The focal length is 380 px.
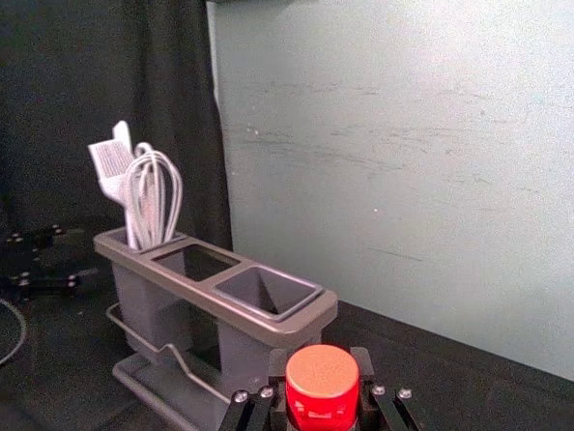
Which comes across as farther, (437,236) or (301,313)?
(437,236)

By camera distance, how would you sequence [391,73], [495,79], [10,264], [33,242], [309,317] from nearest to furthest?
1. [309,317]
2. [10,264]
3. [33,242]
4. [495,79]
5. [391,73]

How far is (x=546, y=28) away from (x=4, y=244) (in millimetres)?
766

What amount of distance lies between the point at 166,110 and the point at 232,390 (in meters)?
0.772

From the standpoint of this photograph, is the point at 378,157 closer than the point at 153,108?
Yes

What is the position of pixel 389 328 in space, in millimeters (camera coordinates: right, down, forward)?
(133, 145, 484)

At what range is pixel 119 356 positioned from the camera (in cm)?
43.4

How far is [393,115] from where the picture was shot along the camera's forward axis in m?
0.721

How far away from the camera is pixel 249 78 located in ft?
2.931

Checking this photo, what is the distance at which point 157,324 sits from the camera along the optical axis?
350 millimetres

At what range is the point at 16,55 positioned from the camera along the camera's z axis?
71.7 centimetres

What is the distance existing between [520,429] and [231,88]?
33.76 inches

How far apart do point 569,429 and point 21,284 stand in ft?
1.786

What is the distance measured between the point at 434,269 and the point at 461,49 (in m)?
0.406

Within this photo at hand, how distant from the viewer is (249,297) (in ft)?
0.953

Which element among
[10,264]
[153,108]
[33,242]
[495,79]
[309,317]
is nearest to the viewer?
[309,317]

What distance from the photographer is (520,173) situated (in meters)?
0.622

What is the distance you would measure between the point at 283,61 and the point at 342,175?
0.278m

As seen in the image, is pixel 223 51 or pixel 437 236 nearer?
pixel 437 236

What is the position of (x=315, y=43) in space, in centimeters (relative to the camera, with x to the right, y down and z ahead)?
(5.8, -34.8, 77.3)

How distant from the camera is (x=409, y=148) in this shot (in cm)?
72.1

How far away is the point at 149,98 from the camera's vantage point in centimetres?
88.4

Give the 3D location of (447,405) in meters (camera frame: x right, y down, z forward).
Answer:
(0.158, 0.187, 0.365)
